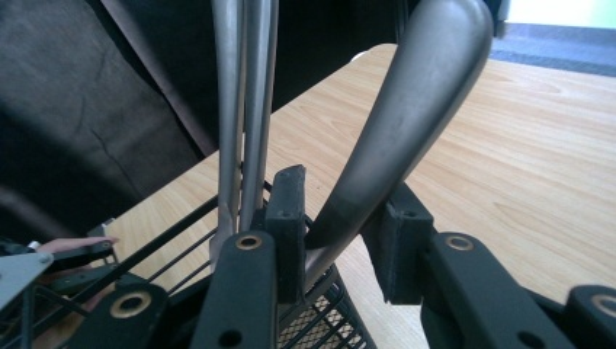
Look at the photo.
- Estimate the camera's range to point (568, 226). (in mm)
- 230 millimetres.
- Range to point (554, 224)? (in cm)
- Depth: 23.3 centimetres.
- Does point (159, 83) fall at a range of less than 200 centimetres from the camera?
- Yes.
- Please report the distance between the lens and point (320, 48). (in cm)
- 133.5 centimetres.
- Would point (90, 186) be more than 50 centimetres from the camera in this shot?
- Yes.
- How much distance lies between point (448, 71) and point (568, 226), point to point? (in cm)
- Roughly 24.2 centimetres.
